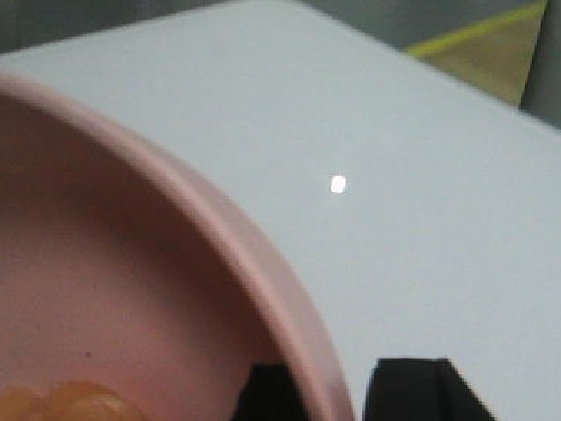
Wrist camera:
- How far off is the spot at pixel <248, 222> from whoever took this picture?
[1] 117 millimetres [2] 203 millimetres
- [1] 117 millimetres
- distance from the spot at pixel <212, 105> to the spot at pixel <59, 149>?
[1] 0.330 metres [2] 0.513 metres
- [2] 0.513 metres
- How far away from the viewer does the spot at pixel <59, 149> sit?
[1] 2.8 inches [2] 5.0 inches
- [2] 5.0 inches
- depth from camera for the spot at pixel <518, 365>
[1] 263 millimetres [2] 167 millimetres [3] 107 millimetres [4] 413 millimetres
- [4] 413 millimetres
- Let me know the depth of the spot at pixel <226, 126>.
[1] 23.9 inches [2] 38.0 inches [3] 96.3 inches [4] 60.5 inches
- [1] 23.9 inches
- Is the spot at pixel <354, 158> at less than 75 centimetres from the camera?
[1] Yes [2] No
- [1] Yes
